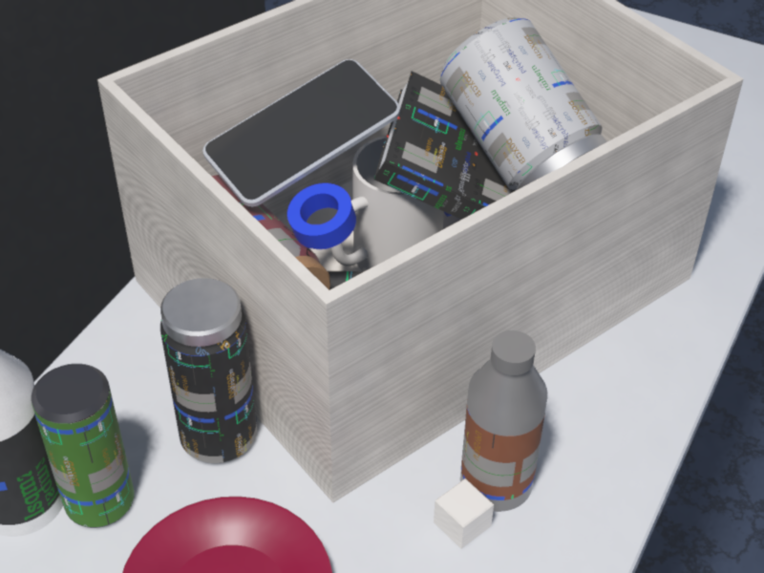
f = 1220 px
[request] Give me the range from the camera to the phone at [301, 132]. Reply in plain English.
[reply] Around 100.7 centimetres.
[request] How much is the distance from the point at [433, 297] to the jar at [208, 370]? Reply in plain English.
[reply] About 16.9 centimetres, straight-line.
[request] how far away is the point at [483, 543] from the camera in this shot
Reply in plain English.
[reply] 90.8 centimetres.
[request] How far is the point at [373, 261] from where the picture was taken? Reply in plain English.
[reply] Roughly 108.2 centimetres from the viewpoint.
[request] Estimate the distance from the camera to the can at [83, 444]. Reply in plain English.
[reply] Close to 83.9 centimetres.
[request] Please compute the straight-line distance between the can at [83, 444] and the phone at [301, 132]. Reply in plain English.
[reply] About 32.1 centimetres, straight-line.
